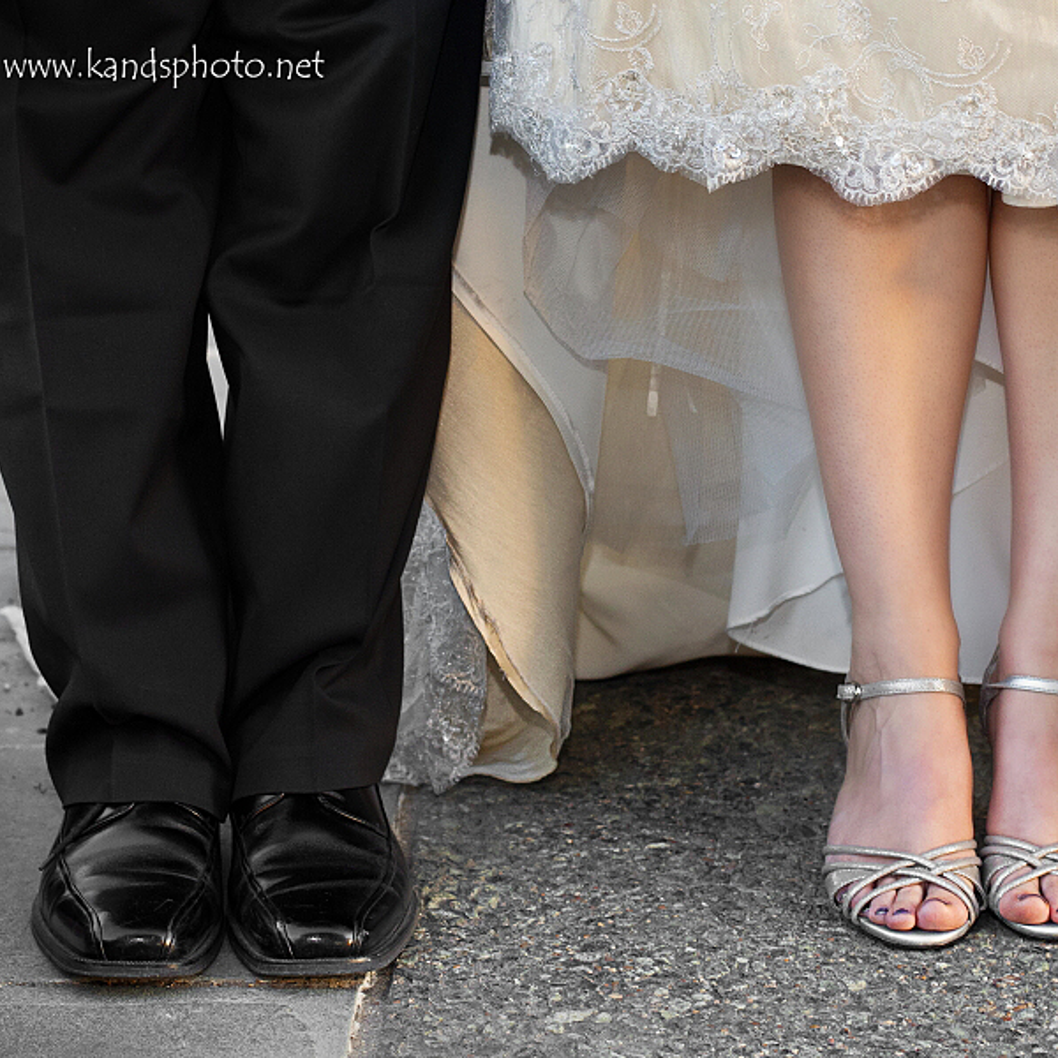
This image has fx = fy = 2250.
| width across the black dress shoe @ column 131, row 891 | 0.4 ft |
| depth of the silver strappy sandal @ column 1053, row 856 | 4.5 ft |
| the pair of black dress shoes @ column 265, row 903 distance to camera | 4.3 ft |
